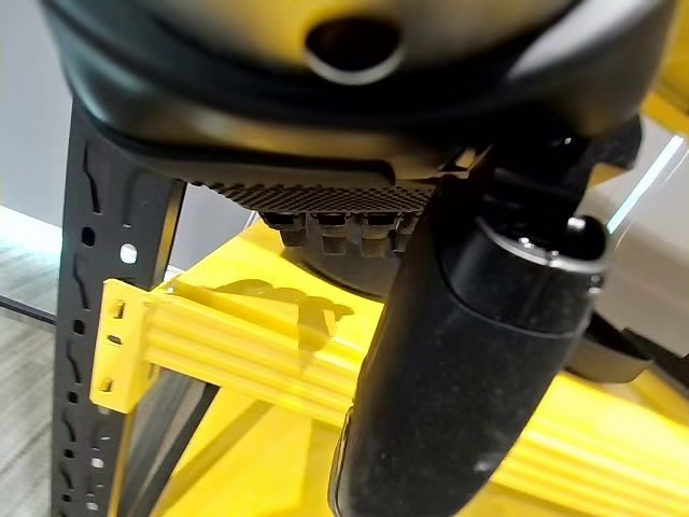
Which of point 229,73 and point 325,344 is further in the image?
point 325,344

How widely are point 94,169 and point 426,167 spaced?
7.09 inches

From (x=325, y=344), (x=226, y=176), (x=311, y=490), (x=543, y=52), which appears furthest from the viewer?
(x=311, y=490)

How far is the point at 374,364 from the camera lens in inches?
3.28

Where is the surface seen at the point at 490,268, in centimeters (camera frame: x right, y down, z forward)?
(2.2, -0.1, 5.5)

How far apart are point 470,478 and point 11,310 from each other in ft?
3.553

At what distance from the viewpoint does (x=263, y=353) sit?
19.1cm

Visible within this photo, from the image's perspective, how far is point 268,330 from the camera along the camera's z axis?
19.3 centimetres

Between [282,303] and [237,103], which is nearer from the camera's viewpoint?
[237,103]

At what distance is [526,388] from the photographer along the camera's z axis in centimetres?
6.5

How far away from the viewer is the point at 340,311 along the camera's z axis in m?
0.232

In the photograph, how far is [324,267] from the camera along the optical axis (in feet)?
0.840

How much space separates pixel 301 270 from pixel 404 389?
0.193 meters

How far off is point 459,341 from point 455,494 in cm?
4.6

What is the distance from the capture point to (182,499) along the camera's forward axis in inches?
16.32

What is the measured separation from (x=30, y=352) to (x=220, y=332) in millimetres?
832

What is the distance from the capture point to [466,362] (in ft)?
0.212

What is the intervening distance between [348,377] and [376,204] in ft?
0.456

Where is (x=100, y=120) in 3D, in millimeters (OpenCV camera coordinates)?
(-42, -25, 52)

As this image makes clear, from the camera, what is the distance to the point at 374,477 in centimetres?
8.7

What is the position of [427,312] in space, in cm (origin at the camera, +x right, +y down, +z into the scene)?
(1.4, 0.8, 6.5)

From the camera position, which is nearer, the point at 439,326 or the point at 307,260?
the point at 439,326

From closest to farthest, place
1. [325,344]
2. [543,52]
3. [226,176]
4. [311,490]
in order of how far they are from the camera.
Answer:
[543,52], [226,176], [325,344], [311,490]
